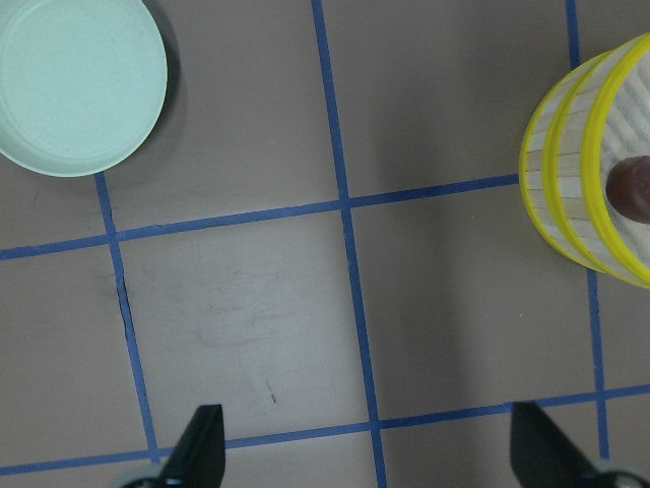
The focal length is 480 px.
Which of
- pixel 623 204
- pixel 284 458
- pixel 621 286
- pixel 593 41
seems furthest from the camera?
pixel 284 458

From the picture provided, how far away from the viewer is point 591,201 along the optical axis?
1.190 feet

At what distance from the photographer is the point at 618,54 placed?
1.184ft

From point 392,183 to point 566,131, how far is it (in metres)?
0.16

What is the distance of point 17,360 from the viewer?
0.51 meters

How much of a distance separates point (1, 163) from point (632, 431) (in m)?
0.72

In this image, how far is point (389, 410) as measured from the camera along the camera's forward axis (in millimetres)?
516

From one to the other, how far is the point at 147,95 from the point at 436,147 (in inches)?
11.35

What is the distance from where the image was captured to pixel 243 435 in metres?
0.52

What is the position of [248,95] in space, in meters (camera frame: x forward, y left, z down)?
(0.467, 0.084, -0.146)

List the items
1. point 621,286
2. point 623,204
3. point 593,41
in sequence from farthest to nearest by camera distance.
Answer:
point 621,286, point 593,41, point 623,204

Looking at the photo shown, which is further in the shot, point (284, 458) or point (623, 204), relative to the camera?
point (284, 458)

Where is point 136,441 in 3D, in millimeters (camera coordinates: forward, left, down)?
(525, 218, 220)

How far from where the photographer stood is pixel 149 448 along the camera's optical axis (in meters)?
0.53

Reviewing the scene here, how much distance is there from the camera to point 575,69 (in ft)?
1.41

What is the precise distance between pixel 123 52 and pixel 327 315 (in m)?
0.33

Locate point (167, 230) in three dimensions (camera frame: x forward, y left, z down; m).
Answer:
(0.489, 0.171, -0.013)

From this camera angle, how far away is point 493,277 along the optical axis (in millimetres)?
492

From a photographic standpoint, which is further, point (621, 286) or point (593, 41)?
point (621, 286)

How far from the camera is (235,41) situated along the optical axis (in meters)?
0.46

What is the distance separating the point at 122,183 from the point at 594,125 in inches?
16.88

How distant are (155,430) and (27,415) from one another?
14.3cm

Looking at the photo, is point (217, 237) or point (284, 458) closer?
point (217, 237)
